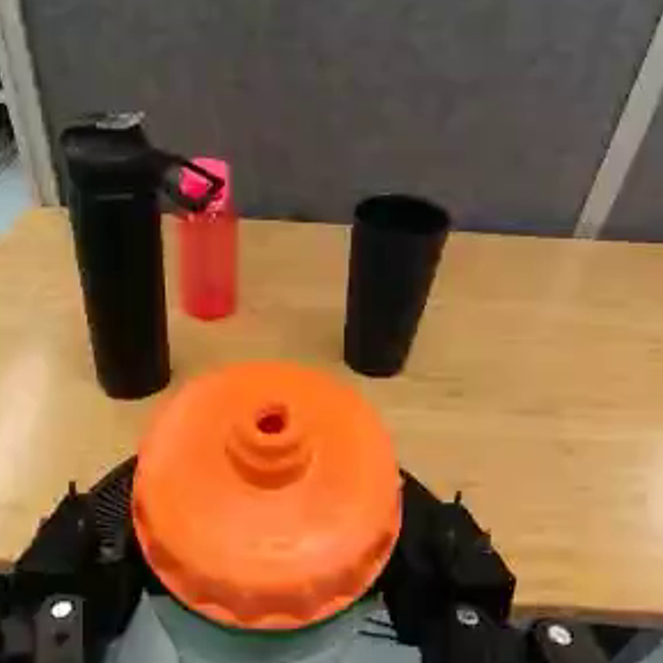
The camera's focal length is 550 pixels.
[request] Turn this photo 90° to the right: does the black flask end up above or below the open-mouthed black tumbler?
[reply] above
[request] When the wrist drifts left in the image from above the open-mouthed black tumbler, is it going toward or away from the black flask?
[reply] toward
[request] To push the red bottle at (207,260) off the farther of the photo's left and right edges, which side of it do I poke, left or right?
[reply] left
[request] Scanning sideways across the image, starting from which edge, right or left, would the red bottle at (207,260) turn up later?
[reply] right
